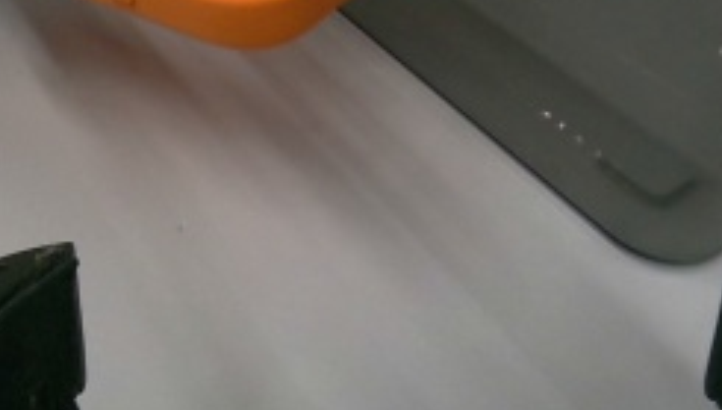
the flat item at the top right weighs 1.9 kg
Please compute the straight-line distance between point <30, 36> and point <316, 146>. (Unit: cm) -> 12.5 cm.
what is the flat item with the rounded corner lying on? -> a pale, plain surface
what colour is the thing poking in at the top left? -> bright orange
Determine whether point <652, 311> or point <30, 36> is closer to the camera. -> Point <652, 311>.
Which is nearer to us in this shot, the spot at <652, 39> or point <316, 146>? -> Point <316, 146>.
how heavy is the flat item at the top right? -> it weighs 1.9 kg.
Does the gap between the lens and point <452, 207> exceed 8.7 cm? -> Yes.
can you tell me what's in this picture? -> it's a close view of a pale surface with a dark grey flat item with a rounded corner at the top right, part of a smooth orange object at the top, and dark gripper fingers at the lower edges.
